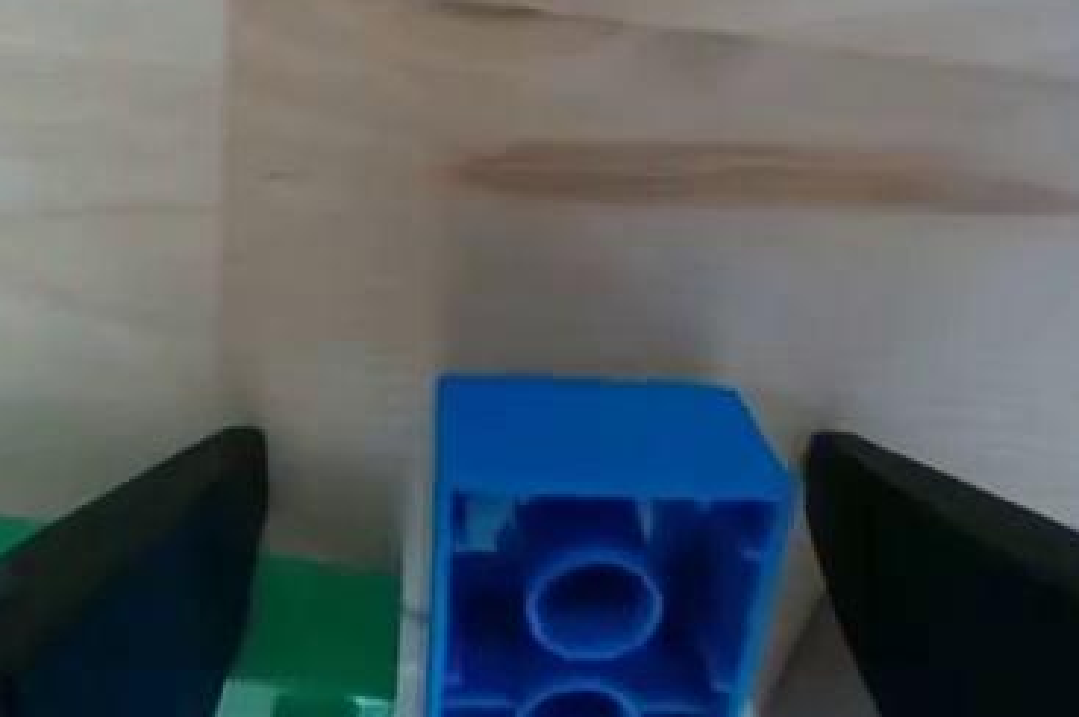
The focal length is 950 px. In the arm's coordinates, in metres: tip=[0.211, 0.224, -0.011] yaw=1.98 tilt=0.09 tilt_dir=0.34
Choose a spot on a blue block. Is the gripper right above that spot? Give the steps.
Blue block: pixel (613, 492)
Where the gripper would land: (544, 458)
Gap right in the picture ≈ 0.003 m
Gap up in the picture ≈ 0.013 m (measured in the arm's xy plane; from this camera angle, the point appears below the landing spot)
Picture right, in the arm's axes = (cos(yaw), sin(yaw)) = (cos(1.98), sin(1.98)) = (-0.398, 0.917)
Picture up, in the arm's axes = (-sin(yaw), cos(yaw)) = (-0.917, -0.398)
Move = gap right * picture right + gap up * picture up = 0.003 * (-0.398, 0.917) + 0.013 * (-0.917, -0.398) = (-0.013, -0.002) m
Goal = tip + move = (0.211, 0.224) + (-0.013, -0.002) = (0.198, 0.222) m
Length of the move = sqrt((-0.013)^2 + (-0.002)^2) = 0.013 m
Lined up (within 0.02 m)? 0.013 < 0.02, so yes
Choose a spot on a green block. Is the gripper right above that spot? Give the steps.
Green block: pixel (304, 706)
Where the gripper would land: (544, 458)
Gap right in the picture ≈ -0.026 m
Gap up in the picture ≈ -0.016 m
Picture right, in the arm's axes = (cos(yaw), sin(yaw)) = (cos(1.98), sin(1.98)) = (-0.398, 0.917)
Picture up, in the arm's axes = (-sin(yaw), cos(yaw)) = (-0.917, -0.398)
Move = gap right * picture right + gap up * picture up = -0.026 * (-0.398, 0.917) + (-0.016) * (-0.917, -0.398) = (0.025, -0.017) m
Goal = tip + move = (0.211, 0.224) + (0.025, -0.017) = (0.236, 0.207) m
Length of the move = sqrt(0.025^2 + (-0.017)^2) = 0.030 m
Lined up (within 0.02 m)? 0.030 >= 0.02, so no
